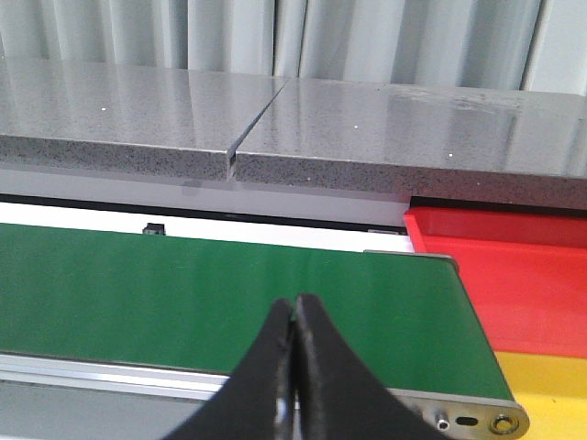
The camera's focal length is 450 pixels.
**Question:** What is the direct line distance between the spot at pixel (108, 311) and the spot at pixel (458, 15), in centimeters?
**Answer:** Approximately 101.6 cm

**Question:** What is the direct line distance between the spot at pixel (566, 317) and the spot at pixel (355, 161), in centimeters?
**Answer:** Approximately 26.1 cm

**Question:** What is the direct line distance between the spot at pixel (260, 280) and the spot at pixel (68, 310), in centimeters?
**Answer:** Approximately 13.2 cm

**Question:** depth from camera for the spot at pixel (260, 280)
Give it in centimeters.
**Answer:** Approximately 34.3 cm

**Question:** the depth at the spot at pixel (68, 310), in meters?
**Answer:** Approximately 0.301 m

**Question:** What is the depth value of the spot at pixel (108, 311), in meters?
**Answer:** Approximately 0.302 m

